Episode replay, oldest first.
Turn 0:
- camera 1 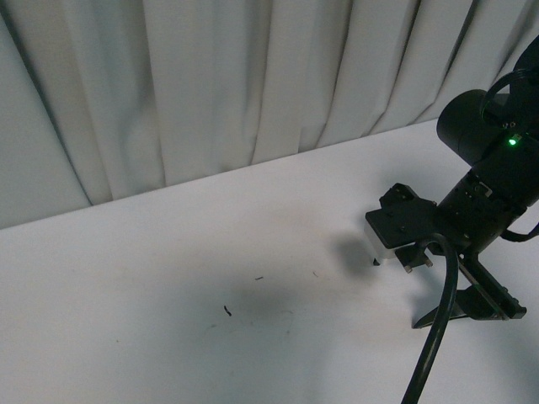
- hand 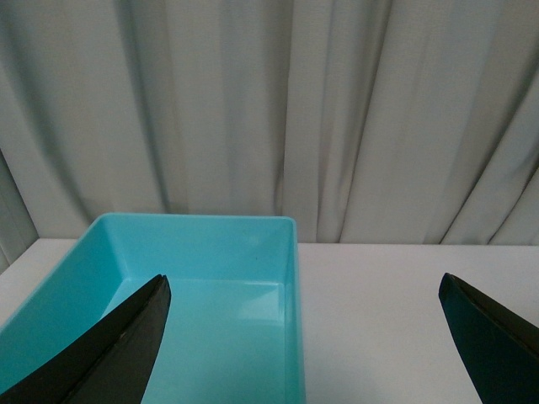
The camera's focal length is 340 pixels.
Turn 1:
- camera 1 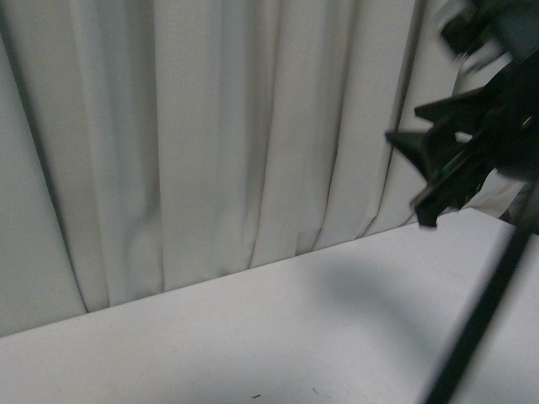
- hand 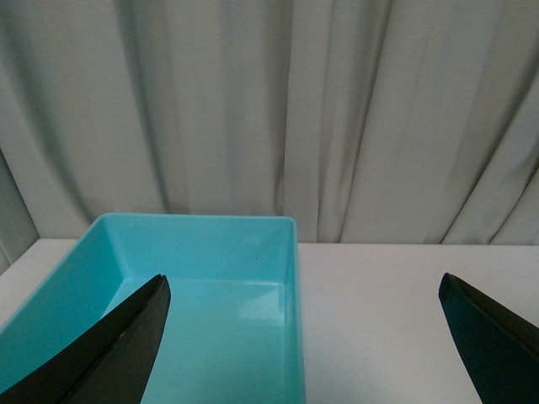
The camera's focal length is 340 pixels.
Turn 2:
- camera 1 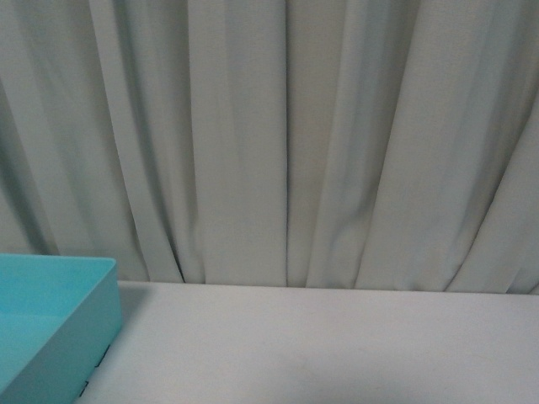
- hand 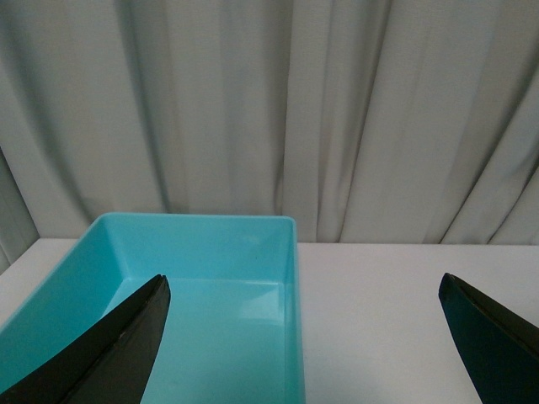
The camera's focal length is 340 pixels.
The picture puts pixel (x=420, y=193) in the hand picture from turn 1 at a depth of 475 mm.
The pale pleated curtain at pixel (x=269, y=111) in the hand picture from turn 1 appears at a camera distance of 416 mm.
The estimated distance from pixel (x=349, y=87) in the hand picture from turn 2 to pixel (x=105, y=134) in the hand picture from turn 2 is 309 mm.
